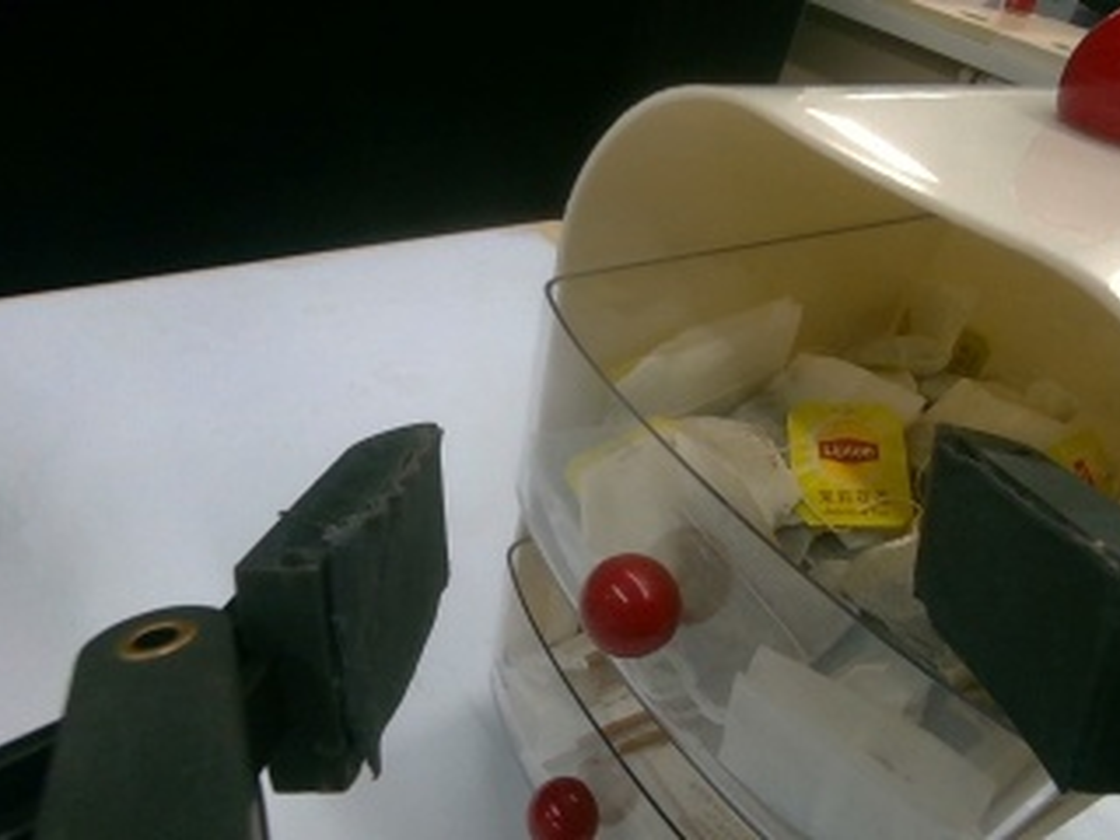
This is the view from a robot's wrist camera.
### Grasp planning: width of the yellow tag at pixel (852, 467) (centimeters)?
3 cm

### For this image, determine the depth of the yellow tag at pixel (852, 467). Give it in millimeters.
171 mm

